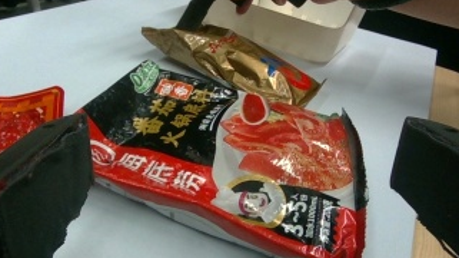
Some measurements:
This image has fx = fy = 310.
**Question:** longest dimension the gold packet seen at (212, 49)
No need to be exact.
**Answer:** 169 mm

